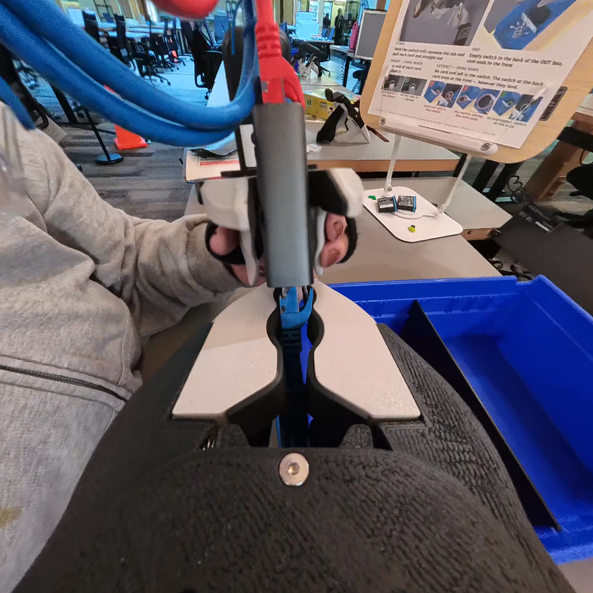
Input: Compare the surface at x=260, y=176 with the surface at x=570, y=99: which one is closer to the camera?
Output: The surface at x=260, y=176, by the look of it.
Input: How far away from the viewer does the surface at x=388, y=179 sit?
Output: 59.3 centimetres or so.
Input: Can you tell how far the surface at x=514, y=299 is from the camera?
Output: Depth: 30.8 centimetres.
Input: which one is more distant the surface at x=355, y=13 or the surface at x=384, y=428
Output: It's the surface at x=355, y=13.
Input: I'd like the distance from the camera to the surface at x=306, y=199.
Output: The camera is 8.3 centimetres from the surface at x=306, y=199.
